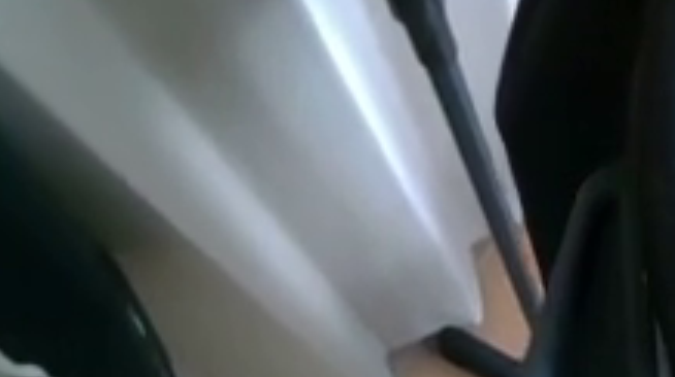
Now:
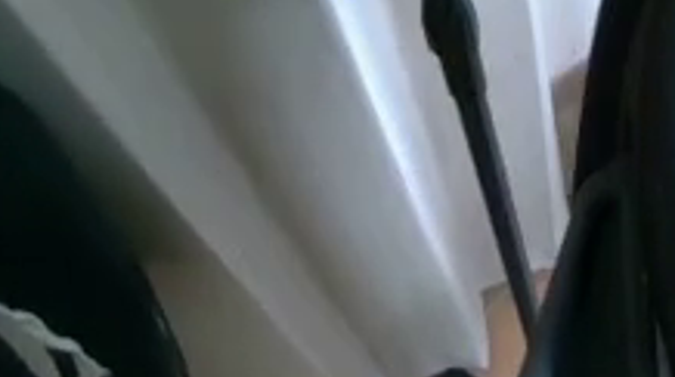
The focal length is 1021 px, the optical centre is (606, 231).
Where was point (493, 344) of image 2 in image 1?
[486, 298]
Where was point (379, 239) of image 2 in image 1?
[360, 207]
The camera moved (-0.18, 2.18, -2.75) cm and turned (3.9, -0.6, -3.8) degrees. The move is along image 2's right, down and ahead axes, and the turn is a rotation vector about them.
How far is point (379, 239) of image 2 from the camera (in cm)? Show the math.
Same point in image 1: (360, 207)
Lens distortion: small
Without the rotation = (360, 207) rotated by (-3.9, 0.6, 3.8) degrees = (371, 261)
Parallax in y = 261 − 239 = 22 px
Pixels from centre = 261 − 231 = 30 px
Depth = (focal length × move down − pixels from centre × move ahead) / parallax = (1021 × 2.18 − 30 × (-2.75)) / 22 = (2225.78 − (-82.5)) / 22 = 2308.28 / 22 = 104.9 cm
